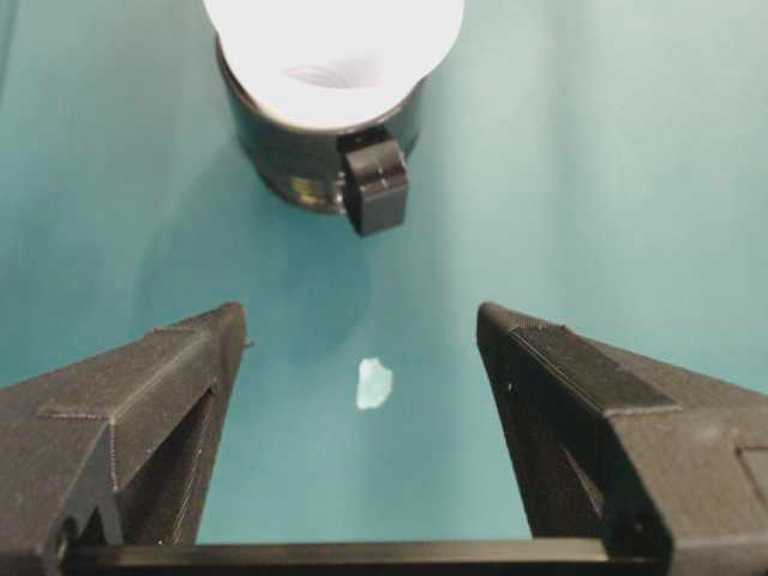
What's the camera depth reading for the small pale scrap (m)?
0.274 metres.
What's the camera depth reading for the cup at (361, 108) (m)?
0.224 metres.
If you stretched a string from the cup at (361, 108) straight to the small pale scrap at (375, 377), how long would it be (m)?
0.099 metres.
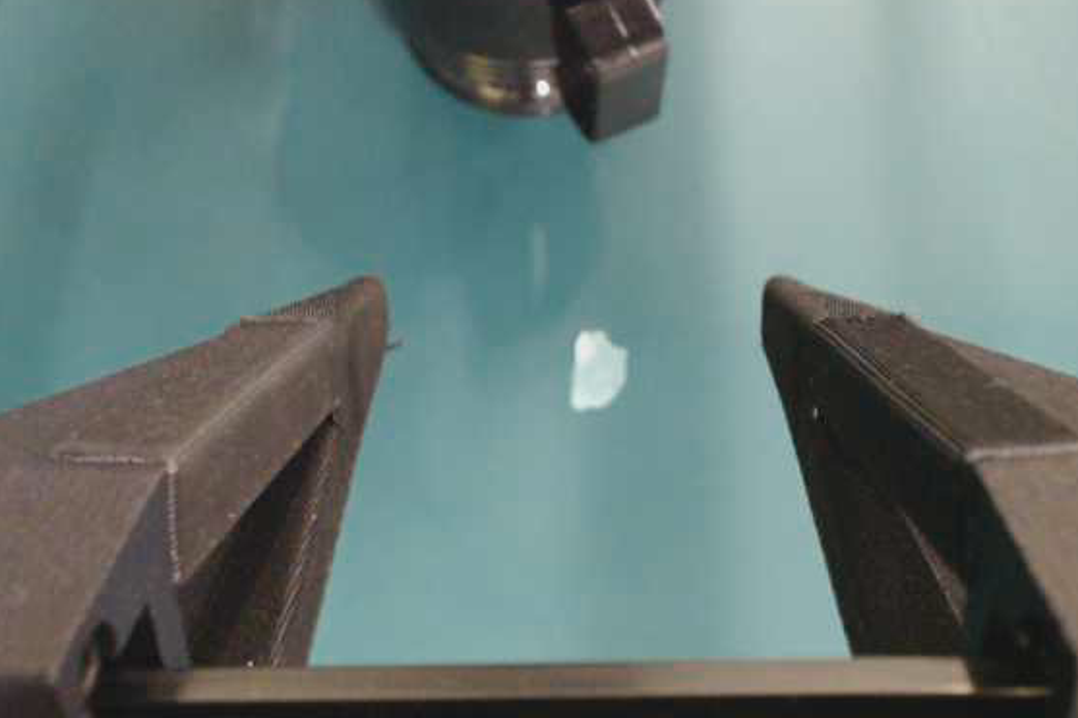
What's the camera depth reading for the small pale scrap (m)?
0.282 metres.
